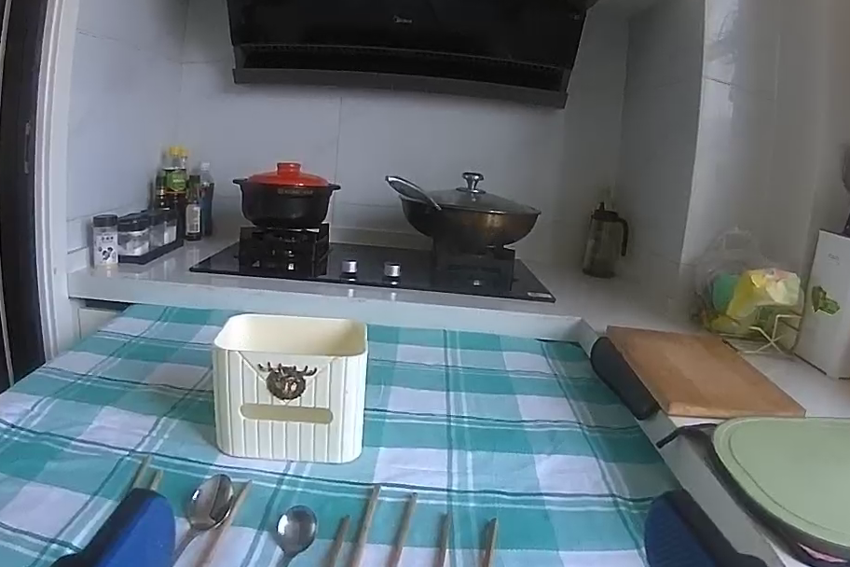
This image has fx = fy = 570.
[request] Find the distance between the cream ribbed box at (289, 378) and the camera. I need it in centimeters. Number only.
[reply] 57.4
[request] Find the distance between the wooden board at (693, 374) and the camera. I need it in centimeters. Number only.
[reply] 72.9
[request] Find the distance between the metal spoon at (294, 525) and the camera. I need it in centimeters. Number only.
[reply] 47.3
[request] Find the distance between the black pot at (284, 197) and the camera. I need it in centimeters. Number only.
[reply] 123.8
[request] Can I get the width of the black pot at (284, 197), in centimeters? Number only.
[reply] 20.7
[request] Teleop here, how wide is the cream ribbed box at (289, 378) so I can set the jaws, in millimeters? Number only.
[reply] 158
